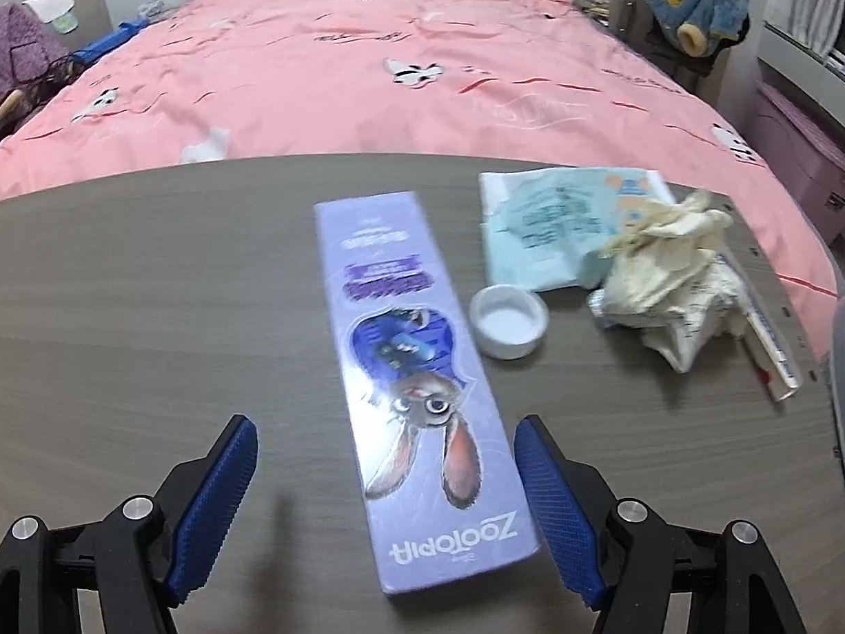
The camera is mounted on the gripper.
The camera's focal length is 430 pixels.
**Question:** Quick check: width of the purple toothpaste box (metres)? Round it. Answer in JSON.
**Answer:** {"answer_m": 0.04}

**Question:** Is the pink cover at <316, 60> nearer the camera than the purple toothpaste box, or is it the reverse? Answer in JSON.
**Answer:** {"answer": "purple toothpaste box"}

